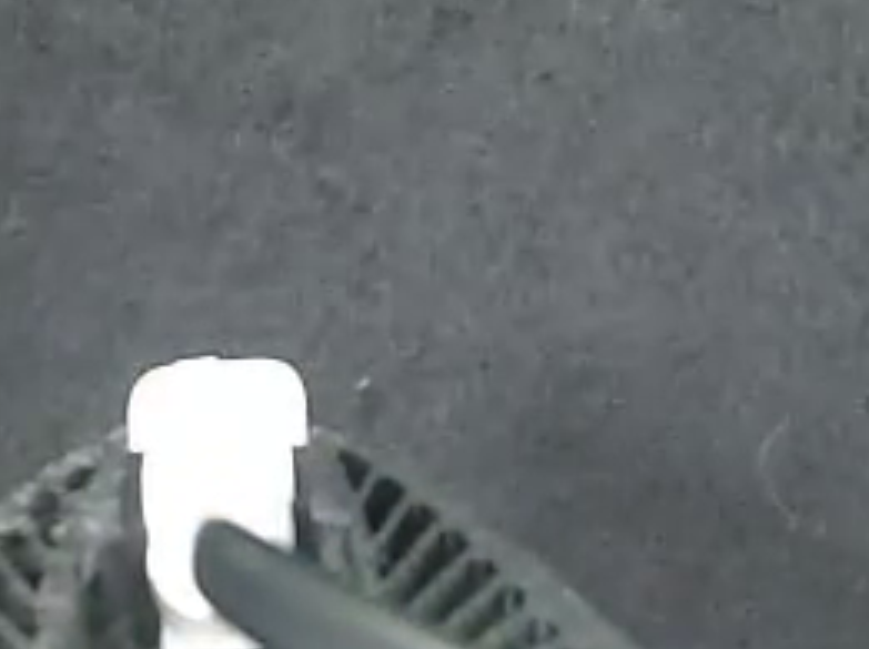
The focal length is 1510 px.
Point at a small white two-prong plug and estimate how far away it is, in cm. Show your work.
Location: (208, 510)
Edges: (141, 507), (294, 507)
Size in the image = 294 - 141 = 153 px
Actual size ≈ 1.3 cm
Distance = focal length · actual size / size in the image = 1510 · 1.3 / 153 = 12.8 cm
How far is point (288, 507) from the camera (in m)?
0.13
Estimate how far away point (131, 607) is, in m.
0.12
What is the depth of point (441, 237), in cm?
19.1
